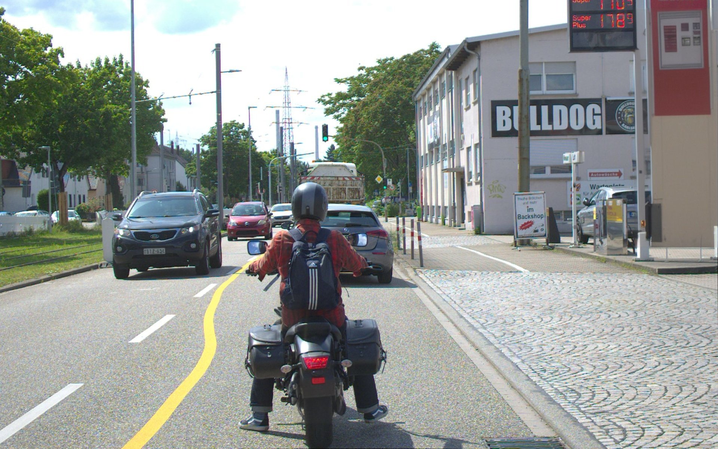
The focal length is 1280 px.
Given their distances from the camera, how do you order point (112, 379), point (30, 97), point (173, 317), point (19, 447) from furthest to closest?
point (30, 97) > point (173, 317) > point (112, 379) > point (19, 447)

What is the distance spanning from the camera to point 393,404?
31.9ft

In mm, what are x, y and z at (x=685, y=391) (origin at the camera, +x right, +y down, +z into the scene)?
(2506, 1295, 9766)

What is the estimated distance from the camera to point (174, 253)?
1004 inches

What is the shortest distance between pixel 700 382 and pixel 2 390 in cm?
565

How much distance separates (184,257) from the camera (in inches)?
1005

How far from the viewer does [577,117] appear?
161 feet

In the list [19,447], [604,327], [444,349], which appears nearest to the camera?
[19,447]

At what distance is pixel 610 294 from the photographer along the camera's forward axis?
1880 centimetres

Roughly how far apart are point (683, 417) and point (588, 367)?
8.62ft

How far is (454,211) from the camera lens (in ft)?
222

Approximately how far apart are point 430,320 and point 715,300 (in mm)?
3982

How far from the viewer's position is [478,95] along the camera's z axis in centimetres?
5544

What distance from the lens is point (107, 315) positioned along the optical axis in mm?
16949

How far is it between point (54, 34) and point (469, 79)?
64.2 ft

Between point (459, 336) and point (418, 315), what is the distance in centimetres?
254

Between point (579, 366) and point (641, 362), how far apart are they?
0.59 m

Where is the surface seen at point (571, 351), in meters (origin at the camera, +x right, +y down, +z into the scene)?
(2.09, 1.27, 12.49)

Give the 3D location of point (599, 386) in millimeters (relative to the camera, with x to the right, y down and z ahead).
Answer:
(1939, 1321, 10218)

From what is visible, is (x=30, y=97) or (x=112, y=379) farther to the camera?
(x=30, y=97)

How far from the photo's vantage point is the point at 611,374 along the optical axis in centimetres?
1088

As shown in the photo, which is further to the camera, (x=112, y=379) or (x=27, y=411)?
(x=112, y=379)
